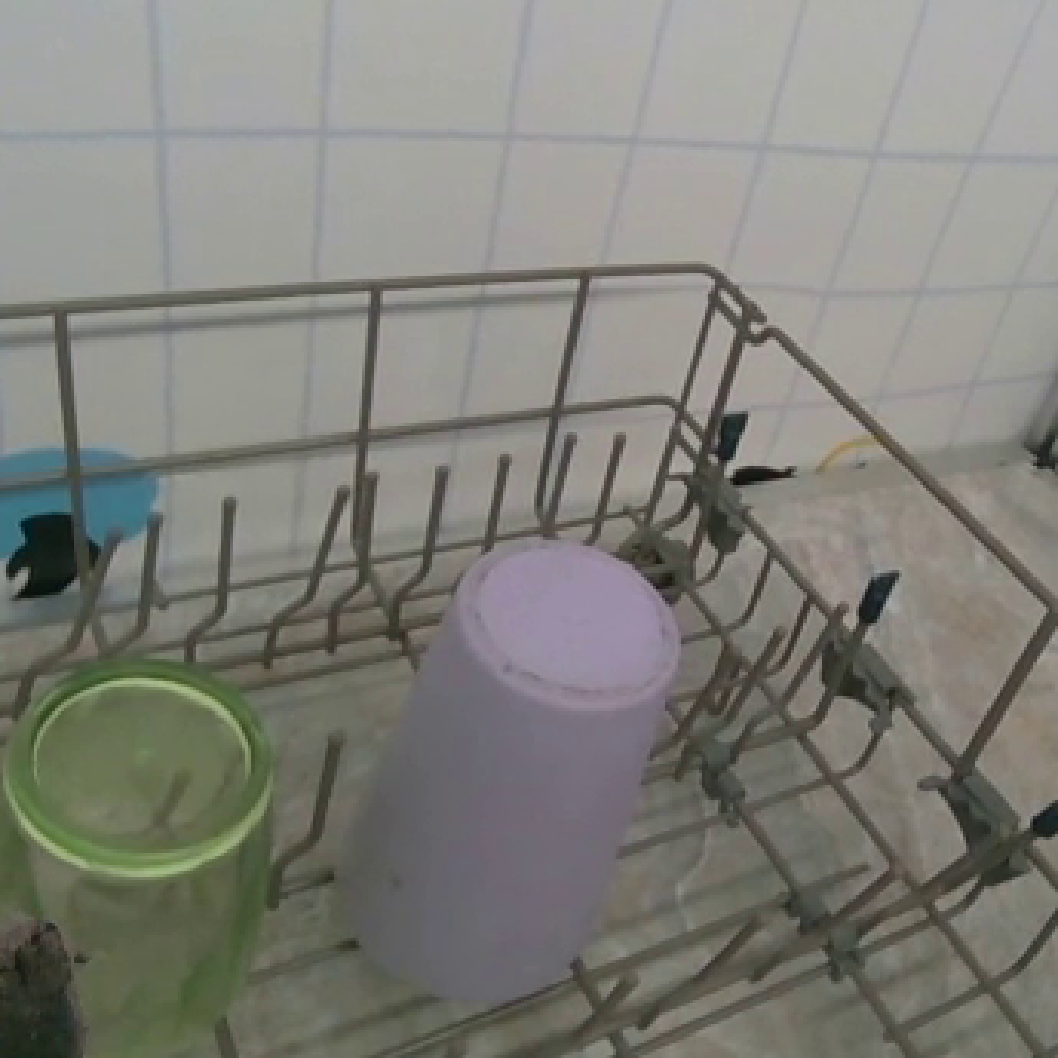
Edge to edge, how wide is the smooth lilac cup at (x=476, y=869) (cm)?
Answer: That'd be about 6.9 cm.
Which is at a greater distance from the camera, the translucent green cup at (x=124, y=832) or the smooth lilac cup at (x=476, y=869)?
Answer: The smooth lilac cup is further away.
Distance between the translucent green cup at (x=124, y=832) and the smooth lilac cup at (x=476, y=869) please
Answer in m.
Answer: Roughly 0.093 m.
